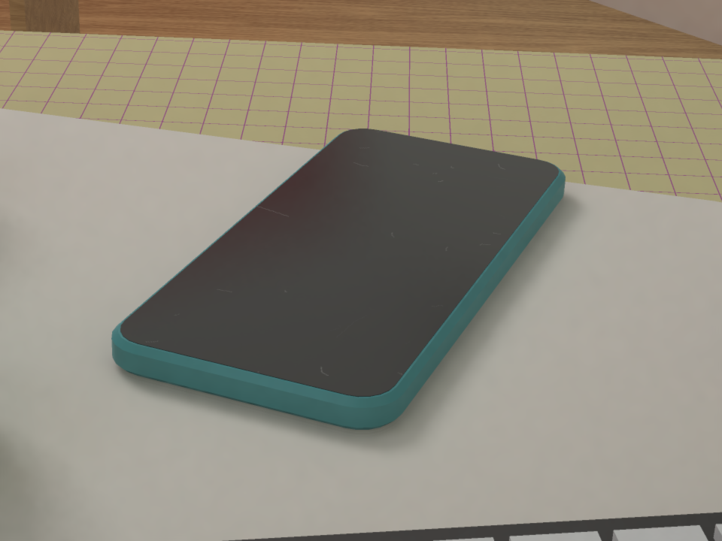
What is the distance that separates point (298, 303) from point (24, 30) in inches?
56.57

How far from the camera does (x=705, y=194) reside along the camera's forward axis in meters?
0.46

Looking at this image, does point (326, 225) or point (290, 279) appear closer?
point (290, 279)

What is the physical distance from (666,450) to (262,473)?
86 mm

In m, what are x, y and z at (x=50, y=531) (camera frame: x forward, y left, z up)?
(0.305, 0.060, -0.050)

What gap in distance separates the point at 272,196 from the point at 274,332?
0.07 m

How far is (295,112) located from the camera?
50.6 cm

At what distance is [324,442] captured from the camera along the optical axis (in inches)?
13.22

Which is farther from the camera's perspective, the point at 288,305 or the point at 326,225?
the point at 326,225

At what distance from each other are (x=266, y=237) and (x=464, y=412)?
8.3 cm

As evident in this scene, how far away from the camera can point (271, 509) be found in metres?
0.31

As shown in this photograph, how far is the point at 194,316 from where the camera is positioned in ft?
1.20

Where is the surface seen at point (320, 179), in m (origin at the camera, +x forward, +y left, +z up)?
(0.438, 0.011, 0.025)

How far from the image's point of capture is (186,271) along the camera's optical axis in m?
0.39

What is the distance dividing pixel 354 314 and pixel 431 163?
9.3 centimetres

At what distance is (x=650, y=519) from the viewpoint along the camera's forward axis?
29.1 centimetres

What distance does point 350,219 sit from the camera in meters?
0.42

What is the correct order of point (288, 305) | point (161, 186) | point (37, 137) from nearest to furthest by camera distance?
point (288, 305) → point (161, 186) → point (37, 137)

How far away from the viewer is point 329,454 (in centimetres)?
33.2

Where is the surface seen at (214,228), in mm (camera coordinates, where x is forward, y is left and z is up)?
(428, 39, 11)

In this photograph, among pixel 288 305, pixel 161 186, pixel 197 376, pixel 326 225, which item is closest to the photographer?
pixel 197 376

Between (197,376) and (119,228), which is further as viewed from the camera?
(119,228)
